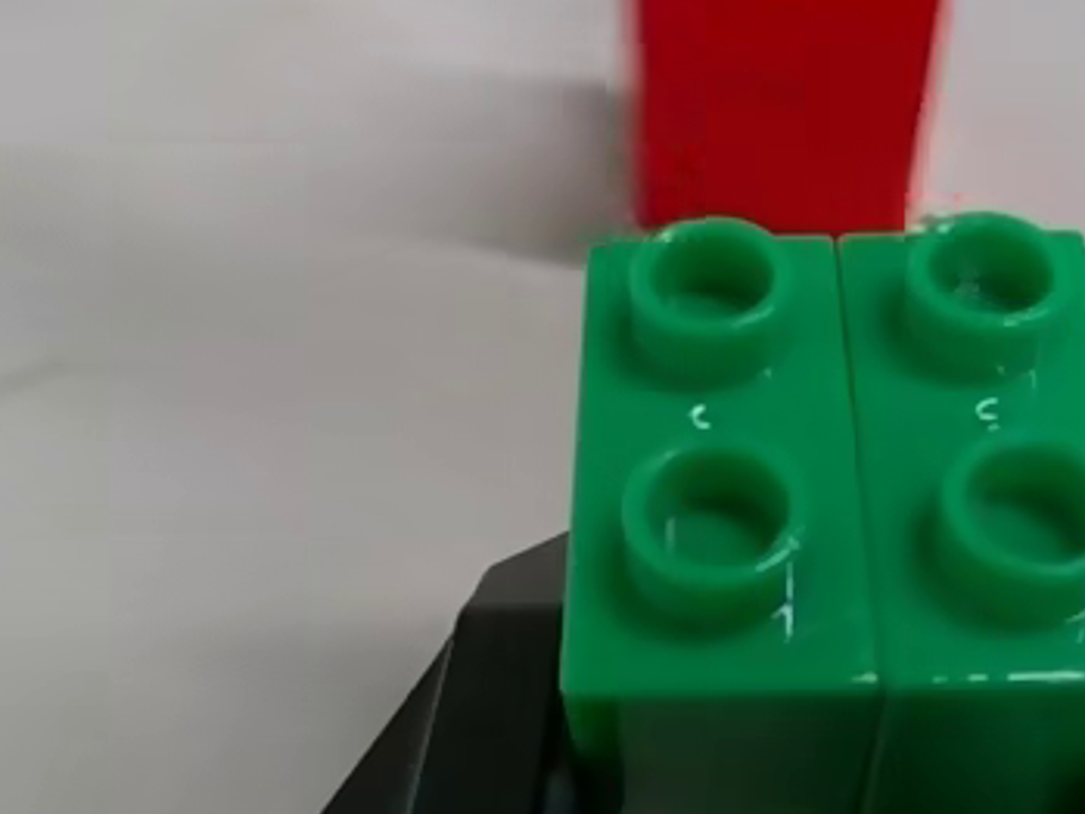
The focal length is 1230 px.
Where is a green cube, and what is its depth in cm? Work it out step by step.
Location: (716, 653)
Endpoints: (573, 528), (862, 528)
Apparent span = 862 - 573 = 289 px
True span ≈ 1.7 cm
Distance = focal length × true span / apparent span = 1230 × 1.7 / 289 = 7.2 cm
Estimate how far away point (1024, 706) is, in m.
0.066
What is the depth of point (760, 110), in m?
0.125
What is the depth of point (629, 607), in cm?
6.8
